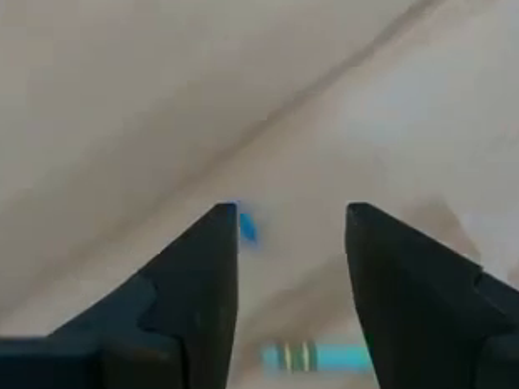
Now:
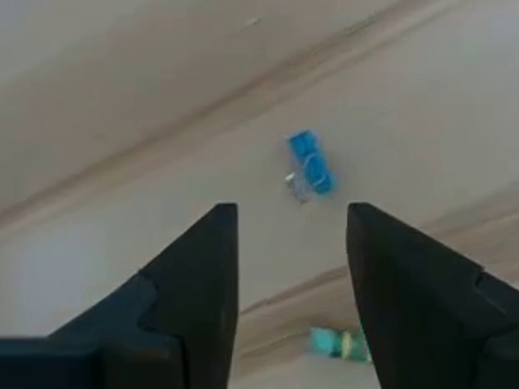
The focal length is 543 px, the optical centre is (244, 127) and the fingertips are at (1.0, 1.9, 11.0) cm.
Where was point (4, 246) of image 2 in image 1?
[22, 318]
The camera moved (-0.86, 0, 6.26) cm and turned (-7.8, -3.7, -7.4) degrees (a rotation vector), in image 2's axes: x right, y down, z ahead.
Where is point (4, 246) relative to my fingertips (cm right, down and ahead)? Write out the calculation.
In image 1: (22, 318)
Lens distortion: small
Without the rotation = (22, 318) rotated by (7.8, 3.7, 7.4) degrees = (52, 209)
Parallax in x = 52 - 4 = 48 px
Pixels from centre = 52 - 244 = -192 px
Depth = (focal length * move right - pixels from centre * move ahead) / parallax = (543 * (-0.86) - (-192) * 6.26) / 48 = (-466.98 - (-1201.92)) / 48 = 734.94 / 48 = 15.3 cm
Right of the camera = (x - centre x) * depth / focal length = (4 - 244) * 15.3 / 543 = -6.8 cm
Down from the camera = (y - centre y) * depth / focal length = (246 - 127) * 15.3 / 543 = 3.4 cm
Offset = (right, down, depth) - fingertips = (-6.8, 3.4, 15.3) - (1.0, 1.9, 11.0) = (-7.8, 1.5, 4.3) cm
Between the fingers? no
